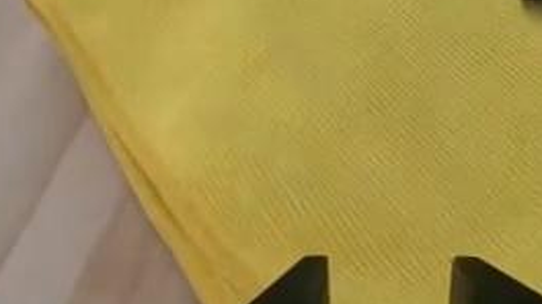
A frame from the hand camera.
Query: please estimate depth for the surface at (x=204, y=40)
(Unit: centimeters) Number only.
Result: 20.9
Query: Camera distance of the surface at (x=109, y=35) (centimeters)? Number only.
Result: 21.0
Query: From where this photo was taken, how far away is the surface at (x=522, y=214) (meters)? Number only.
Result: 0.162
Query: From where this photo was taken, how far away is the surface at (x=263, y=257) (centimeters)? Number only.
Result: 16.5
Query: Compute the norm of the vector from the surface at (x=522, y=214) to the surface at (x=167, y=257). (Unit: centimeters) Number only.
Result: 9.4
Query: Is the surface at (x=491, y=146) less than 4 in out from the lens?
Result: no
